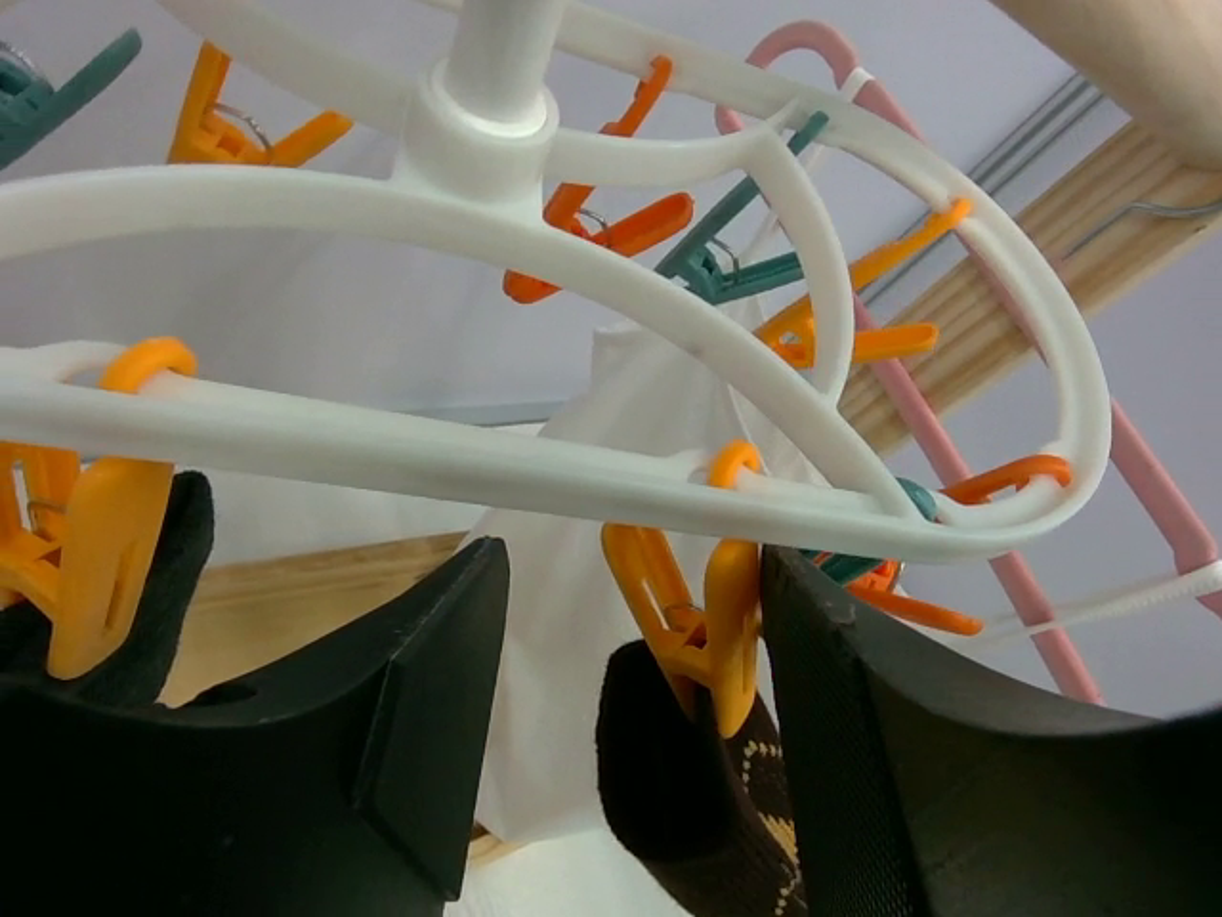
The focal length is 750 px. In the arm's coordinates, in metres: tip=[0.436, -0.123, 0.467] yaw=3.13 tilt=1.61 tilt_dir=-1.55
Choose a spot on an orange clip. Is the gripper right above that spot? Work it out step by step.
Orange clip: pixel (703, 621)
Where the gripper would land: (625, 555)
Offset right in the image ≈ 0.012 m
Offset up in the image ≈ -0.016 m
Image right, in the arm's axes = (cos(yaw), sin(yaw)) = (cos(3.13), sin(3.13)) = (-1.000, 0.012)
Image up, in the arm's axes = (-sin(yaw), cos(yaw)) = (-0.012, -1.000)
Move = offset right * image right + offset up * image up = 0.012 * (-1.000, 0.012) + (-0.016) * (-0.012, -1.000) = (-0.012, 0.016) m
Goal = tip + move = (0.436, -0.123) + (-0.012, 0.016) = (0.424, -0.107) m
Distance to move = sqrt((-0.012)^2 + 0.016^2) = 0.02000 m
Lined up (within 0.02 m)? 0.02000 >= 0.02, so no
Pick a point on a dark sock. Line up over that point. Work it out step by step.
Dark sock: pixel (176, 562)
Where the gripper would land: (625, 555)
Offset right in the image ≈ -0.076 m
Offset up in the image ≈ -0.012 m
Image right, in the arm's axes = (cos(yaw), sin(yaw)) = (cos(3.13), sin(3.13)) = (-1.000, 0.012)
Image up, in the arm's axes = (-sin(yaw), cos(yaw)) = (-0.012, -1.000)
Move = offset right * image right + offset up * image up = -0.076 * (-1.000, 0.012) + (-0.012) * (-0.012, -1.000) = (0.076, 0.011) m
Goal = tip + move = (0.436, -0.123) + (0.076, 0.011) = (0.512, -0.112) m
Distance to move = sqrt(0.076^2 + 0.011^2) = 0.077 m
Lined up already (within 0.02 m)? 0.077 >= 0.02, so no
